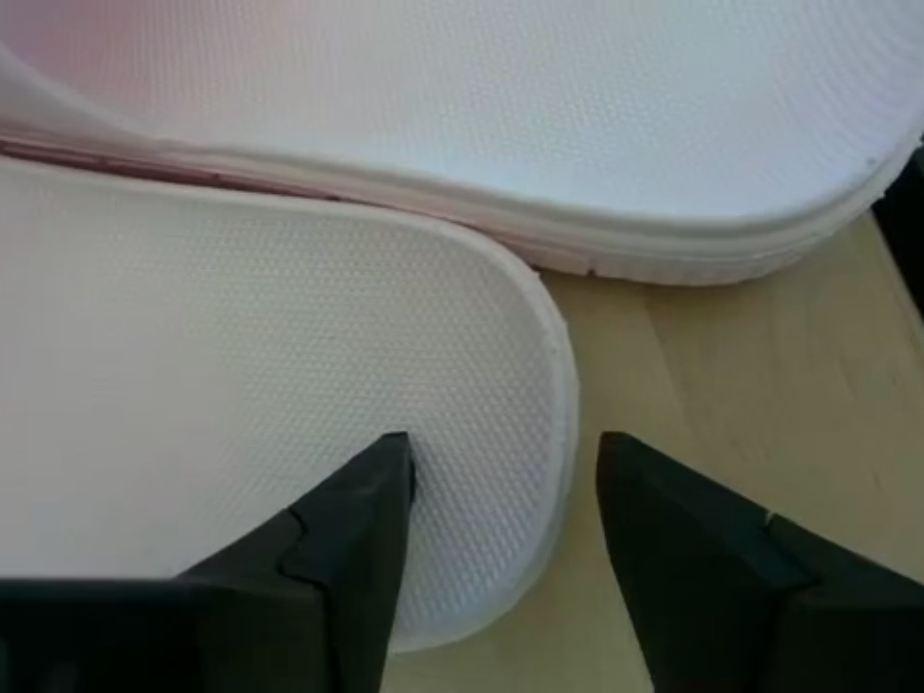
Q: Give the straight-line distance between the textured footbed at (120, 353) and the tool tip.
A. 12.4 centimetres
B. 8.1 centimetres
C. 5.3 centimetres
A: B
